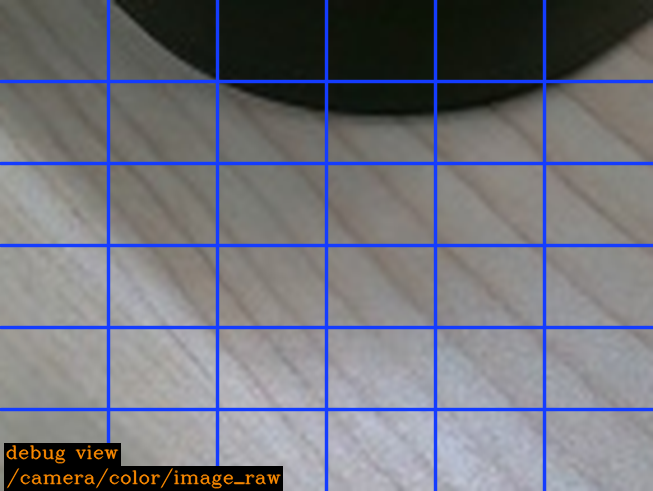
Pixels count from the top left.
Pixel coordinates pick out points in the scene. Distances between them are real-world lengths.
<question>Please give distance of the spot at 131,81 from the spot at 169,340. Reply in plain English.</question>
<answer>The distance from the spot at 131,81 to the spot at 169,340 is 0.037 metres.</answer>
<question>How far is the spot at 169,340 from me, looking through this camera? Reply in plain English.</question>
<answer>The spot at 169,340 lies at roughly 0.110 metres from the camera.</answer>
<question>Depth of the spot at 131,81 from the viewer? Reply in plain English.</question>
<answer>The spot at 131,81 sits 0.130 metres from the camera.</answer>
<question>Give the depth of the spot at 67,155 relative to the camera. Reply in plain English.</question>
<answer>The spot at 67,155 appears at a camera distance of 0.125 metres.</answer>
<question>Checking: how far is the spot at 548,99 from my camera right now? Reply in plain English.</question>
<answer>The spot at 548,99 lies at roughly 0.124 metres from the camera.</answer>
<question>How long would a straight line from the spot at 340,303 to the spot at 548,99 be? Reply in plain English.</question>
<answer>In the real scene, the spot at 340,303 and the spot at 548,99 are separated by 0.038 metres, point to point.</answer>
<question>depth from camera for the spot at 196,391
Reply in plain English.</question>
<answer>The distance between the lens and the spot at 196,391 is 0.106 metres.</answer>
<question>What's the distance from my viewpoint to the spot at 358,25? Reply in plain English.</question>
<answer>The range from the camera to the spot at 358,25 is 0.111 metres.</answer>
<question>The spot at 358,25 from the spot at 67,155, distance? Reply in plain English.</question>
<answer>Measured point to point, the spot at 358,25 and the spot at 67,155 are 0.039 metres apart.</answer>
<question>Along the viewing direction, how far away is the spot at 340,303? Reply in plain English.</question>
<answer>Measured from the camera, the spot at 340,303 is 0.111 metres away.</answer>
